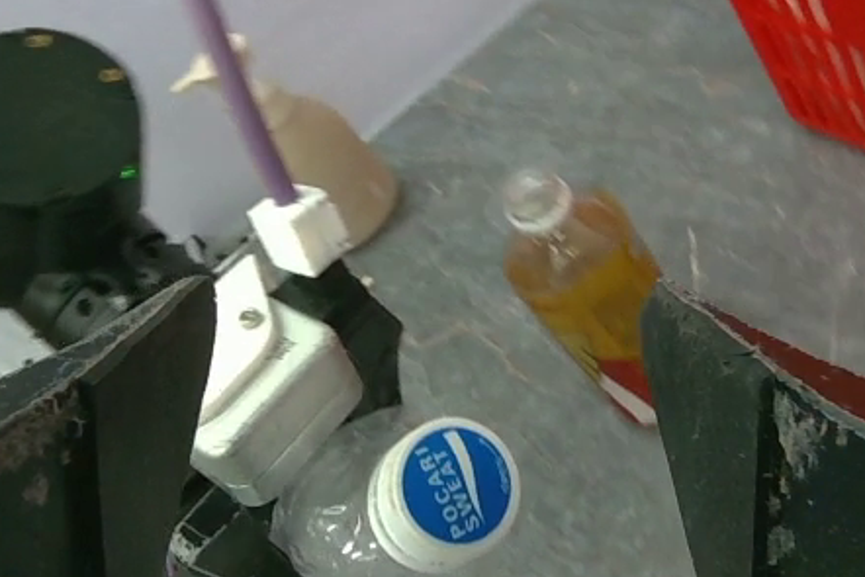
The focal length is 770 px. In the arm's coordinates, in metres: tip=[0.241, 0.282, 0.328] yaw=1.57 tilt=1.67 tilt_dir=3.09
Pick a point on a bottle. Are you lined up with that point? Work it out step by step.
Bottle: at (582, 266)
Where the gripper would land, going straight down: below the picture
Gap right in the picture ≈ -0.011 m
Gap up in the picture ≈ 0.140 m
Picture right, in the arm's axes = (cos(yaw), sin(yaw)) = (cos(1.57), sin(1.57)) = (0.001, 1.000)
Picture up, in the arm's axes = (-sin(yaw), cos(yaw)) = (-1.000, 0.001)
Move = gap right × picture right + gap up × picture up = -0.011 × (0.001, 1.000) + 0.140 × (-1.000, 0.001) = (-0.140, -0.011) m
New position = tip + move = (0.241, 0.282) + (-0.140, -0.011) = (0.101, 0.271) m
Length of the move = √((-0.140)² + (-0.011)²) = 0.140 m
Lined up (within 0.02 m)? 0.140 ≥ 0.02, so no
